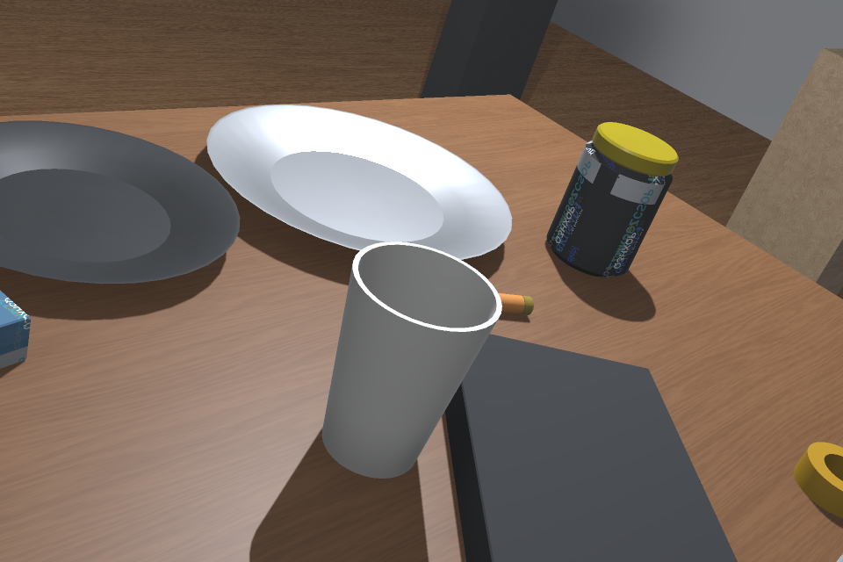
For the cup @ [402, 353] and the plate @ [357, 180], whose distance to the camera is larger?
The plate

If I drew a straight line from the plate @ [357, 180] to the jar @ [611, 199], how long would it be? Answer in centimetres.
22.1 cm

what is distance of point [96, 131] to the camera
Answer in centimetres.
70.1 cm

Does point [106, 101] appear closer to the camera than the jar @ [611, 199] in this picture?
No

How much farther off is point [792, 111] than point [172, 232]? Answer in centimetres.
218.9 cm

